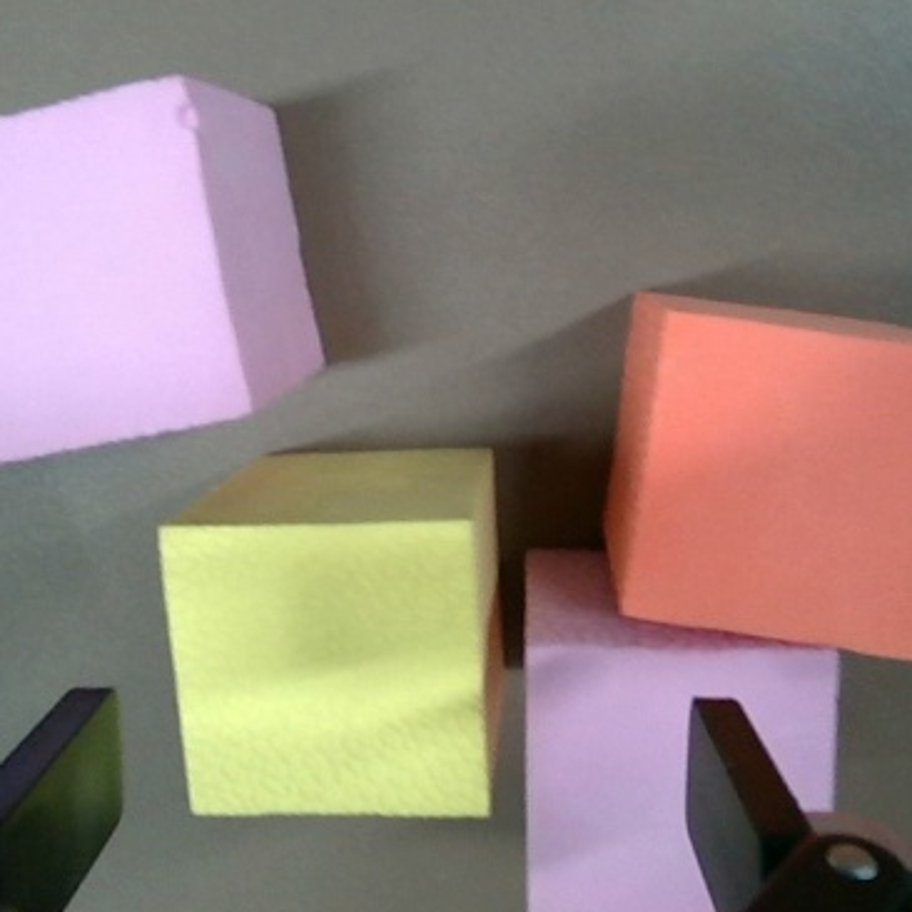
Suppose someone at the camera is told the yellow foam cube near (327, 576) is rightward of the orange block near (803, 457). Were they told the truth?

No

If the pink block near (100, 240) were pushed a little toward the left edge of the frame, would it get farther from the centre?

Yes

Would a gripper entering from the right border of the photo reach the pink block near (100, 240) sooner than one entering from the left border?

No

Which side should I shove the orange block near (803, 457) from, left or right, so it slides out of the frame across the more distant side edge?

Right

Reading the photo row by row from the bottom, which of the pink block near (100, 240) or the yellow foam cube near (327, 576) would you reach first?

The yellow foam cube

